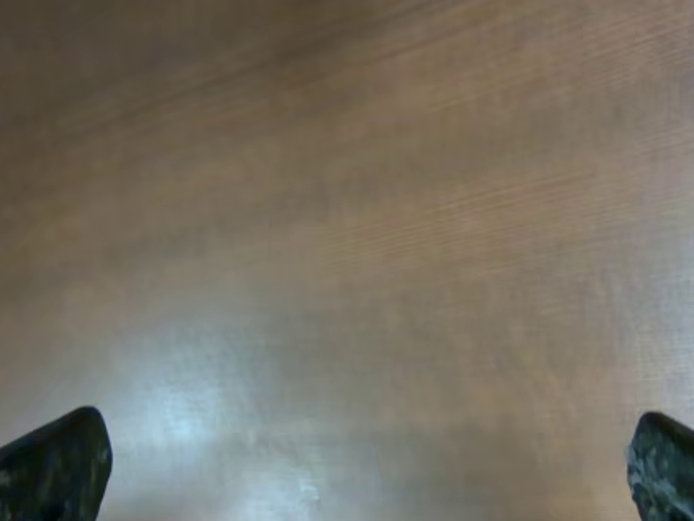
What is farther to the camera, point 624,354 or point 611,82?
point 624,354

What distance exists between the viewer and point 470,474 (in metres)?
0.28

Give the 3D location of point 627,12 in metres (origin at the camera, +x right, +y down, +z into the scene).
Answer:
(0.105, -0.093, 0.192)

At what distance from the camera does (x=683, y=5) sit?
0.608ft

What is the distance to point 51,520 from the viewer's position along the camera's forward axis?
0.08m

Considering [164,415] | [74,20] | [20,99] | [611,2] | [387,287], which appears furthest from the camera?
[164,415]

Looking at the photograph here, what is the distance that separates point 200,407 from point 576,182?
0.25m

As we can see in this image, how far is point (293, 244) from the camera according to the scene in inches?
10.86

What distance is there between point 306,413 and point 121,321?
0.13 meters

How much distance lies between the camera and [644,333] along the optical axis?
0.23 m

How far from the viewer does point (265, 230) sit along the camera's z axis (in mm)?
279

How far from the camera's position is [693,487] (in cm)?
7.6

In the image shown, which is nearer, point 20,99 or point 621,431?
point 621,431

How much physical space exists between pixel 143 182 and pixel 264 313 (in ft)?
0.33

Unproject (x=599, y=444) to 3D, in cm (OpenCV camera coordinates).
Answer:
(12.0, 8.8, 24.7)

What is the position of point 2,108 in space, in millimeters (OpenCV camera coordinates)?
(-205, -90, 322)

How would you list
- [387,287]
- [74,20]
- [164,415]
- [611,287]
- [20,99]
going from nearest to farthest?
[611,287]
[387,287]
[74,20]
[20,99]
[164,415]

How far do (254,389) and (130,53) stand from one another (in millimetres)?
196

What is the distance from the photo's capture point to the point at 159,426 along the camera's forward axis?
35.5 cm

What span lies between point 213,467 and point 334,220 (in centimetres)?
19.4

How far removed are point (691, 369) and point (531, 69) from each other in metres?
0.14

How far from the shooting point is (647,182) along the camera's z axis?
207 mm

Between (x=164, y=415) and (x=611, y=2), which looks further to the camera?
(x=164, y=415)
